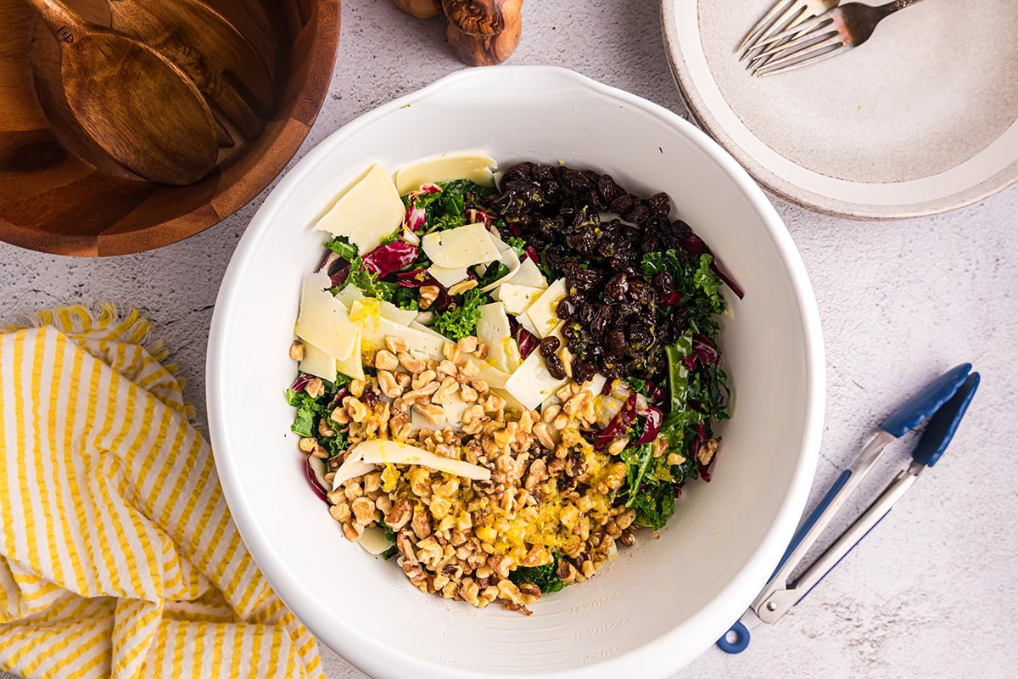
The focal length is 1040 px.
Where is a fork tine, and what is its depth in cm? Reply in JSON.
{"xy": [804, 57], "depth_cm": 51.0}
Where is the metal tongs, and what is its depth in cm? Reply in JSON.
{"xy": [892, 429], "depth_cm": 54.0}
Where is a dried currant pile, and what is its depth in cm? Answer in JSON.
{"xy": [601, 265], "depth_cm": 48.6}
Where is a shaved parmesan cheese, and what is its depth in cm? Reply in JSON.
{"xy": [416, 457], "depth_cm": 46.1}
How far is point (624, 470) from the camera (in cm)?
47.6
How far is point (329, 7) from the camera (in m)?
0.42
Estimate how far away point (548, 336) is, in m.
0.48
